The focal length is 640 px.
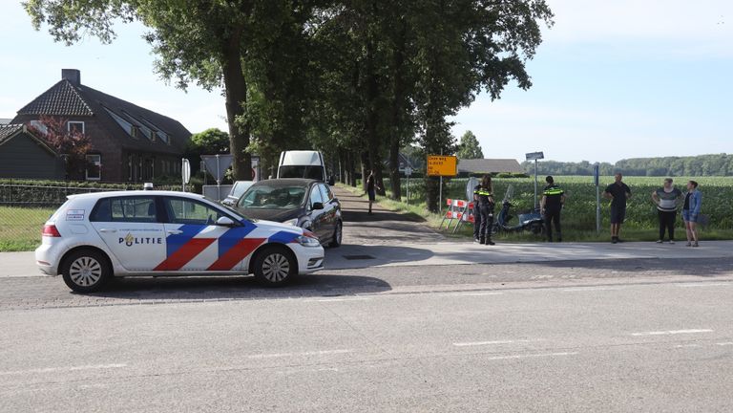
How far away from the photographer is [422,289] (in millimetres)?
10117

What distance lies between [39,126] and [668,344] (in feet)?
156

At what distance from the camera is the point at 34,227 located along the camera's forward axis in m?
19.5

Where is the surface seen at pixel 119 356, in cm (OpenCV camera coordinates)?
(-235, 142, 605)

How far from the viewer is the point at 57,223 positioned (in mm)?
9555

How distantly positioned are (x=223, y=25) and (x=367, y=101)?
751 inches

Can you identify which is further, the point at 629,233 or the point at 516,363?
the point at 629,233

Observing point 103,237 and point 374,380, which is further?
point 103,237

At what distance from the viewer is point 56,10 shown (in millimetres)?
21297

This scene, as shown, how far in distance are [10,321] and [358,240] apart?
11.0 metres

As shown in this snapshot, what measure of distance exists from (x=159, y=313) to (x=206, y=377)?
314 centimetres

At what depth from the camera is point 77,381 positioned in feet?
17.2

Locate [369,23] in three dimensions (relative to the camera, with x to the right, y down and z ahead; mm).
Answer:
(130, -7095, 24672)

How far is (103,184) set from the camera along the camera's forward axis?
28.4 m

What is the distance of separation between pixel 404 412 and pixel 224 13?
16.7 m

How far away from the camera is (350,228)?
21703 millimetres

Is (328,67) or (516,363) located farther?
(328,67)

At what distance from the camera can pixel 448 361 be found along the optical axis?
19.1 feet

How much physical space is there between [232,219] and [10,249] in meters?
8.38

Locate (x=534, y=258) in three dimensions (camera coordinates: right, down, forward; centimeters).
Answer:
(364, 113, 1375)

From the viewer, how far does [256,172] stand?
2666 cm

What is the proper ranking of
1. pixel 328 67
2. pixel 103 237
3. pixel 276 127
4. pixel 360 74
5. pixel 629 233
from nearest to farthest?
pixel 103 237, pixel 629 233, pixel 276 127, pixel 328 67, pixel 360 74

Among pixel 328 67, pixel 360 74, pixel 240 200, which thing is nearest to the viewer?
pixel 240 200
